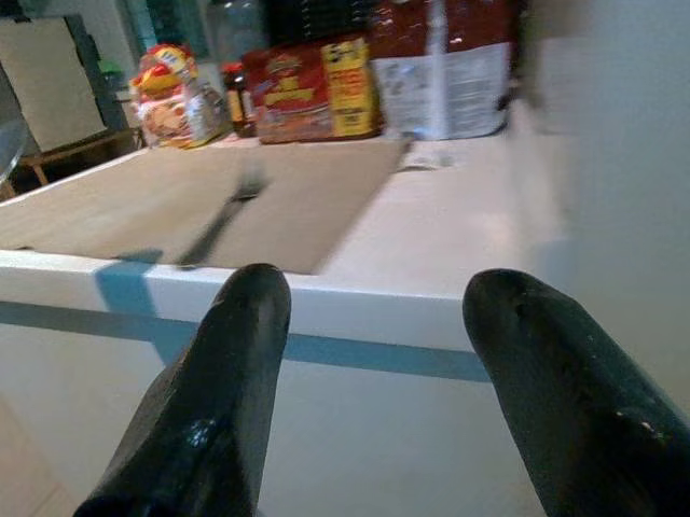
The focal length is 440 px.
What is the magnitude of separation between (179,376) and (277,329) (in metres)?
0.028

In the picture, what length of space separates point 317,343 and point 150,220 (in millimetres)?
224

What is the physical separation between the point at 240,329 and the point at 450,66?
19.12 inches

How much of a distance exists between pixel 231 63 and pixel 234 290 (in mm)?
655

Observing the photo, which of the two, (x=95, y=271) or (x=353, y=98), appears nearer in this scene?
(x=95, y=271)

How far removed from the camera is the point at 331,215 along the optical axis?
1.148 feet

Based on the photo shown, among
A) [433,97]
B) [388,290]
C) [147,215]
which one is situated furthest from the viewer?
[433,97]

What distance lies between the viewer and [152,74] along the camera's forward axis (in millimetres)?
627

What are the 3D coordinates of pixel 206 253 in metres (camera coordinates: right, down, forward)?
(-0.099, 0.000, 0.311)

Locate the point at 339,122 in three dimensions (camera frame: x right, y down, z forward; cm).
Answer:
(-0.8, -16.9, 56.0)

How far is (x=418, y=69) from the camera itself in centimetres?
49.8

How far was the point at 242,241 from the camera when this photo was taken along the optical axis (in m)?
0.323

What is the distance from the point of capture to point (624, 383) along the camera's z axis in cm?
6.0

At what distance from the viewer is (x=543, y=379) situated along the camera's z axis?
71 mm

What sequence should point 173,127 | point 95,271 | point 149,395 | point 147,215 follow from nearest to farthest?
point 149,395
point 95,271
point 147,215
point 173,127

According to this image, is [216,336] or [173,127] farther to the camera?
[173,127]

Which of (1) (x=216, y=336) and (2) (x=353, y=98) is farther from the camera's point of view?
(2) (x=353, y=98)

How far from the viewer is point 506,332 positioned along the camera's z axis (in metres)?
0.084

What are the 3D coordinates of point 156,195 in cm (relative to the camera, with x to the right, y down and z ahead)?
(-20.0, -6.2, 46.3)

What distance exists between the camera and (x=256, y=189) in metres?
0.435

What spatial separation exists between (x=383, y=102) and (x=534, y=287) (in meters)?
0.500

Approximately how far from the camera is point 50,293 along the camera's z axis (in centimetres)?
32.9

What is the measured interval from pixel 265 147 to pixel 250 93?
0.089 m
